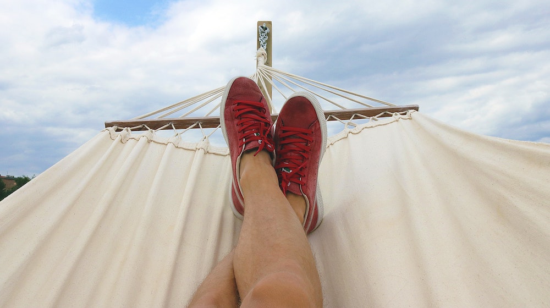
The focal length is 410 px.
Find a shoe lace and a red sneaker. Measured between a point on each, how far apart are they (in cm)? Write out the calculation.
Shoe lace: pixel (293, 155), depth ≈ 80.3 cm
Red sneaker: pixel (245, 128), depth ≈ 83.4 cm
Gap in the image plane ≈ 11.1 cm
Depth gap = 83.4 − 80.3 = 3.1 cm
Total distance = √(gap in the image plane² + depth gap²) = √(11.1² + 3.1²) = 11.5 cm
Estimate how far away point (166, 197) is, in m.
0.853
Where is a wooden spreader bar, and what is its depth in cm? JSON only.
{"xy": [215, 120], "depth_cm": 122.0}
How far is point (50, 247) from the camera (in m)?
0.711
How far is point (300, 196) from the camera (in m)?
0.752
